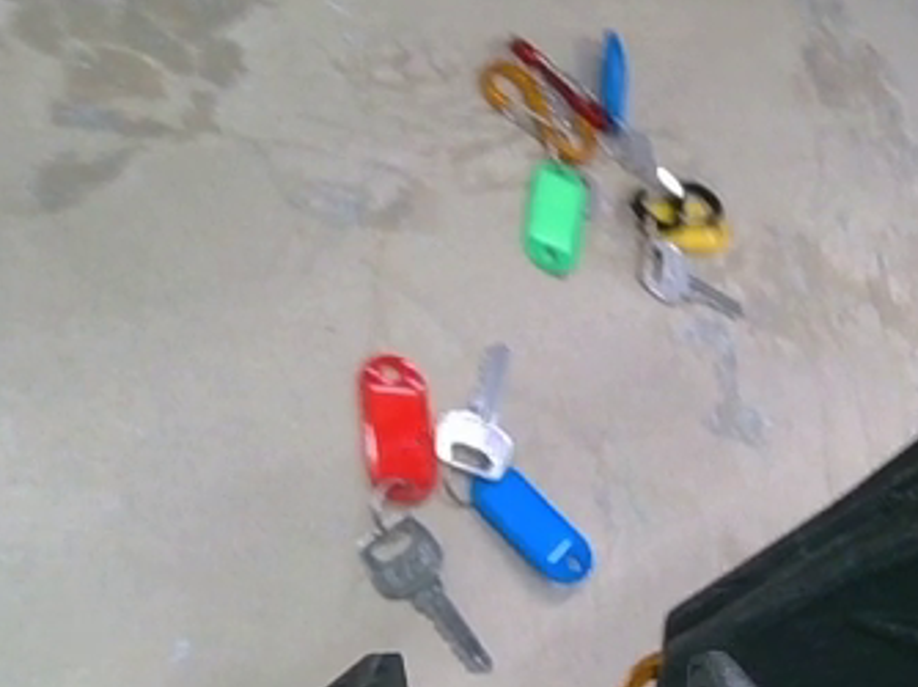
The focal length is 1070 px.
If the camera image is displayed rotated a half-turn, which side, left or right, would the green tag near (556, 188) be on relative to the silver key near (405, 556)?
left
Hauling the green tag near (556, 188) over to the red-tagged key near (391, 386), which side of the green tag near (556, 188) is the trailing side, right or left?
right
In top-left-origin pixel coordinates, is the y of the green tag near (556, 188) minus the y of the red-tagged key near (391, 386) negative or positive?
negative
Which is nearer to bumping into the bottom border of the picture: the red-tagged key near (391, 386) or the blue clip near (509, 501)?
the blue clip
Suppose the image is a map with north at the bottom. Is the silver key near (405, 556) north of the green tag near (556, 188)?
yes
